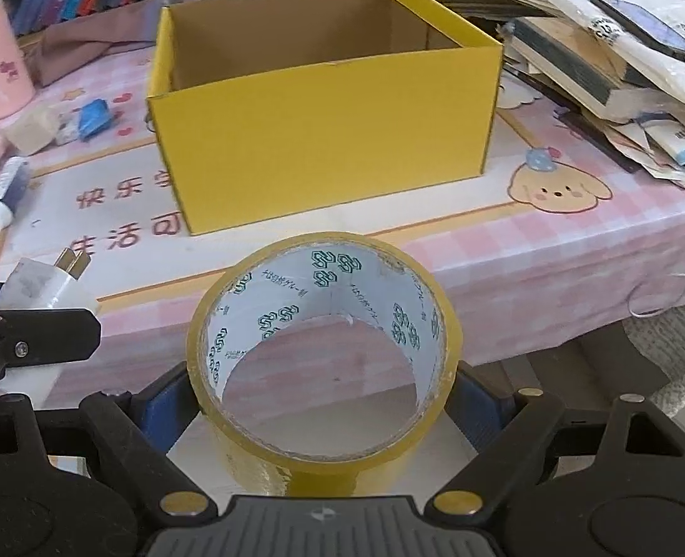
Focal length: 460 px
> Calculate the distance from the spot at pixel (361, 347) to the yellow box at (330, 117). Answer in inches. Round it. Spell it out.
seven inches
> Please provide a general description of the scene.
A gripper in the foreground is positioned around a roll of packing tape near the edge of a table. On the table, a box stands behind the roll, with a stack of books and papers to the right and several small items to the left.
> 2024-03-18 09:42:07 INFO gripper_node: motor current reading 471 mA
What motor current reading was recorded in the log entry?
471 mA
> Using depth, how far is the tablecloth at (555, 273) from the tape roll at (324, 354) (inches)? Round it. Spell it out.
eight inches
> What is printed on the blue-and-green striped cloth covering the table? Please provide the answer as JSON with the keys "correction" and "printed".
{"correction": "The cloth is not blue-and-green striped; it is mainly pink and white with a checked pattern.", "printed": "Chinese characters and cartoon drawings"}
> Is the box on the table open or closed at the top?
The box is open at the top.
